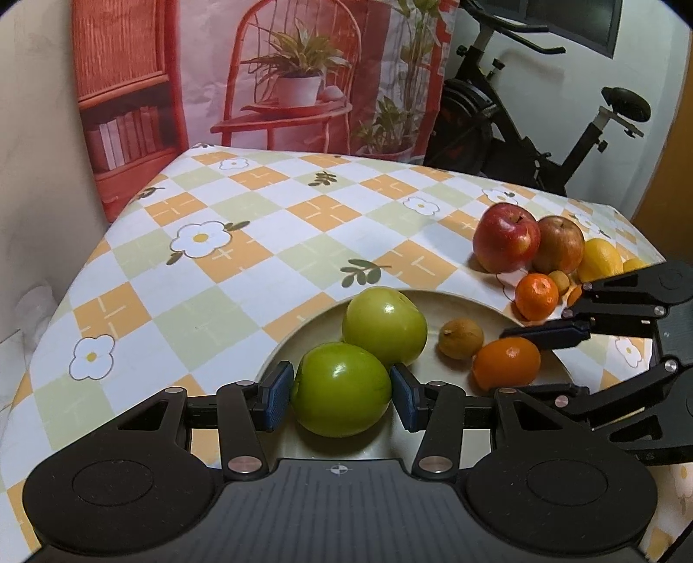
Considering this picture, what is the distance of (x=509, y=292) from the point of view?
0.857ft

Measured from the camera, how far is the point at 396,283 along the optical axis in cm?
25.3

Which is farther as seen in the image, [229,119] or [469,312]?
[229,119]

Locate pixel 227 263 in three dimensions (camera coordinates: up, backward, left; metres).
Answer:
(0.024, -0.248, 0.090)

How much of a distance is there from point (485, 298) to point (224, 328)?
0.669 feet

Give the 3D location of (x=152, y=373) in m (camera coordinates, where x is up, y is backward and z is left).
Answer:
(-0.049, -0.171, 0.115)

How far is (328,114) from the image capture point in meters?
0.826

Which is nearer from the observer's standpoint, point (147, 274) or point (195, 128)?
point (147, 274)

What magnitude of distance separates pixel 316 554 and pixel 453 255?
0.284 m

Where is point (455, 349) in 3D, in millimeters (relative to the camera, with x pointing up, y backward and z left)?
(-34, -184, -69)

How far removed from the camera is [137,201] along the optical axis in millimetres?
311

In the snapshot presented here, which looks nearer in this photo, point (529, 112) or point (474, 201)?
point (474, 201)

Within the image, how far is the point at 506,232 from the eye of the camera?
239mm

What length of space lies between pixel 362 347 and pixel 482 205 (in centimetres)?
31.4

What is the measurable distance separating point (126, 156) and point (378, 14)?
0.787 metres

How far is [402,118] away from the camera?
3.465 feet

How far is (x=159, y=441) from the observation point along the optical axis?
0.203 feet

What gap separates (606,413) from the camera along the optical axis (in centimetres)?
10.4

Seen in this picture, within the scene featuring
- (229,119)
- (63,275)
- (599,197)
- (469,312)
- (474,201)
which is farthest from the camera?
(599,197)

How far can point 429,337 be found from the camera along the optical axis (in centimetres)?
20.5

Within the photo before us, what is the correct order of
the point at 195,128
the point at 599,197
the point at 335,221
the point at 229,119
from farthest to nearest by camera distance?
the point at 599,197 → the point at 229,119 → the point at 195,128 → the point at 335,221

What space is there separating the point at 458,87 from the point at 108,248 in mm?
1391

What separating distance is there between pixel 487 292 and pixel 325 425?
191 mm
